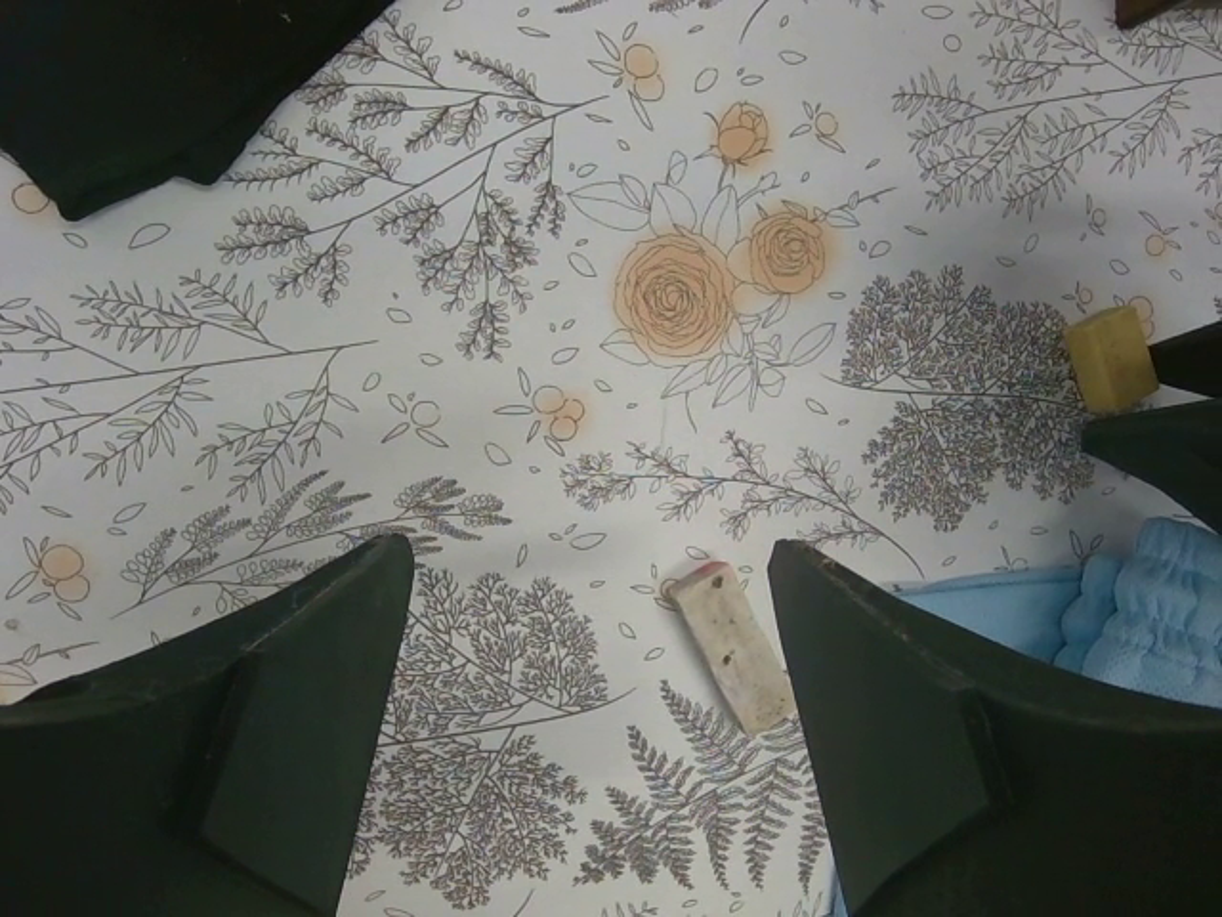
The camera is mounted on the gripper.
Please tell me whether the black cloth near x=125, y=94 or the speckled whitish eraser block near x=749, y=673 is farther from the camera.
The speckled whitish eraser block, it's more distant.
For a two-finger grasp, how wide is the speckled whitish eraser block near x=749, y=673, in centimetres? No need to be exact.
I'd estimate 2cm.
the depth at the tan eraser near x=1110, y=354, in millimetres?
256mm or so.
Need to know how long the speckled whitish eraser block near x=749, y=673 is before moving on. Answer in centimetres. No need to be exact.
Somewhere around 6cm.
